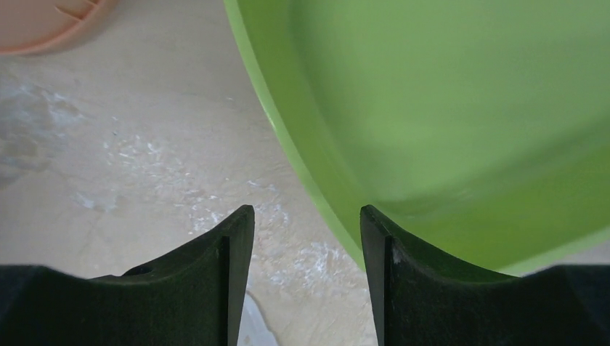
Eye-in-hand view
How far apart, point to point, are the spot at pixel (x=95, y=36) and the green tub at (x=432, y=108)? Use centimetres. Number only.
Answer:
28.6
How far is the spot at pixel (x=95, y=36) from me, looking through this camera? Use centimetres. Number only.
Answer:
26.4
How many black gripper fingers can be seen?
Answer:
There are two black gripper fingers.
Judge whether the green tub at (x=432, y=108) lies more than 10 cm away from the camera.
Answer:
Yes.
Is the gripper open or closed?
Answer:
The gripper is open.
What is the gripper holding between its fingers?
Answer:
Nothing
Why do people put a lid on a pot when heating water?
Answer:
A lid keeps the heat in, so the water boils faster.
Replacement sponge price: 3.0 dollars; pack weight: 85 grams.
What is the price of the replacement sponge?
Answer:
The replacement sponge costs 3.0 dollars.
